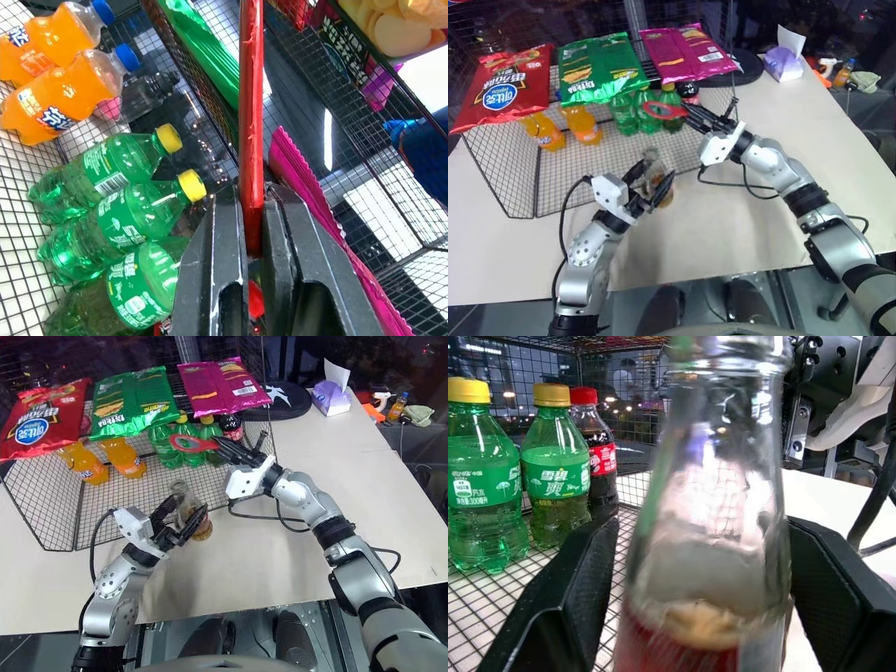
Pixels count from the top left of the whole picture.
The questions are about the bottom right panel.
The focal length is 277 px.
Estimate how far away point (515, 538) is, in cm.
25.8
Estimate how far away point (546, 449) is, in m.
0.247
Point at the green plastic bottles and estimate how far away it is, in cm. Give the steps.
Location: (554, 469)
Edges: (524, 468), (590, 458)
Size in the image = √((590 − 524)² + (468 − 458)²) = 67 px
True size ≈ 6.0 cm
Distance from the camera = focal length × true size ÷ size in the image = 277 × 6.0 ÷ 67 = 24.8 cm
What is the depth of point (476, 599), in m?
0.221
